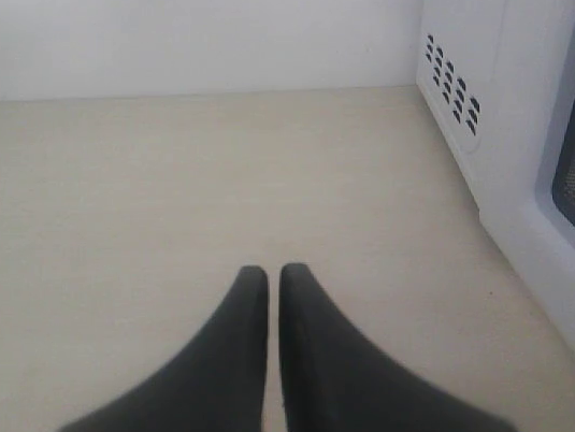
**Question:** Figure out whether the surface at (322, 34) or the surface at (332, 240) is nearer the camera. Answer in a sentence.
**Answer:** The surface at (332, 240) and the surface at (322, 34) differ in depth, and the closer of them is the surface at (332, 240).

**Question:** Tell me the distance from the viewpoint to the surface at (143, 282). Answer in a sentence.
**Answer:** Looking through the camera, the surface at (143, 282) is about 367 millimetres away.

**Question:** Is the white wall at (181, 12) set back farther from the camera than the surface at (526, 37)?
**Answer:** yes

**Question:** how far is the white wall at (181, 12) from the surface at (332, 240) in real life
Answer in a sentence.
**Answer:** The real-world distance between the surface at (332, 240) and the white wall at (181, 12) is approximately 343 millimetres.

